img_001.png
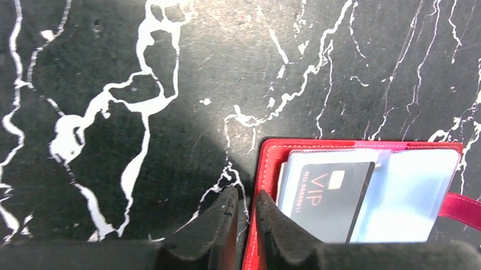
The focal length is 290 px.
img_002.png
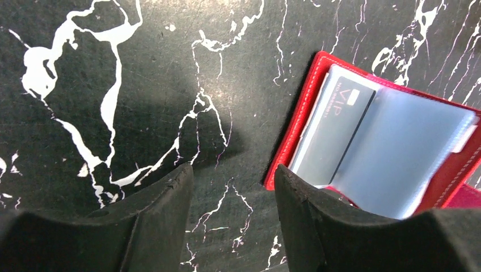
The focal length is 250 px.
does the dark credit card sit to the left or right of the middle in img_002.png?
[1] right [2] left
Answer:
1
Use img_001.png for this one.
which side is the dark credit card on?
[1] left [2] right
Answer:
2
